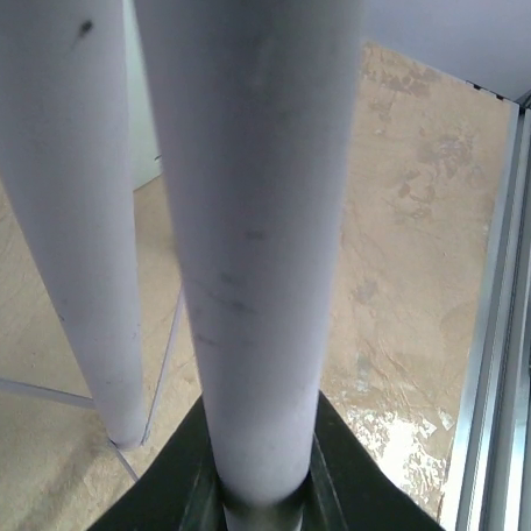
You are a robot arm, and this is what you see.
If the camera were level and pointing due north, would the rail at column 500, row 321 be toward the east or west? East
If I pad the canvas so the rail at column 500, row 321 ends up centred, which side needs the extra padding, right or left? Right
